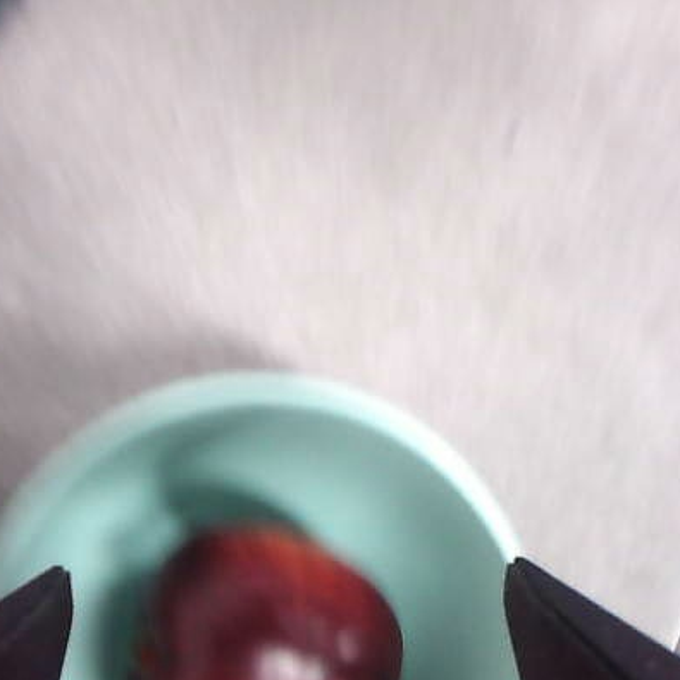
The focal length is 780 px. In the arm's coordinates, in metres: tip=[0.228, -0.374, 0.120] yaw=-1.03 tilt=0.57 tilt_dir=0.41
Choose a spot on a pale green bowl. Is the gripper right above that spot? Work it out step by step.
Pale green bowl: at (303, 451)
Where the gripper would land: (278, 578)
Error right in the picture ≈ 0.008 m
Error up in the picture ≈ 0.030 m
Picture right, in the arm's axes = (cos(yaw), sin(yaw)) = (cos(-1.03), sin(-1.03)) = (0.515, -0.857)
Picture up, in the arm's axes = (-sin(yaw), cos(yaw)) = (0.857, 0.515)
Move = error right · picture right + error up · picture up = 0.008 · (0.515, -0.857) + 0.030 · (0.857, 0.515) = (0.030, 0.009) m
New position = tip + move = (0.228, -0.374) + (0.030, 0.009) = (0.258, -0.365) m
Distance to move = √(0.030² + 0.009²) = 0.031 m
Lined up (within 0.02 m)? 0.031 ≥ 0.02, so no
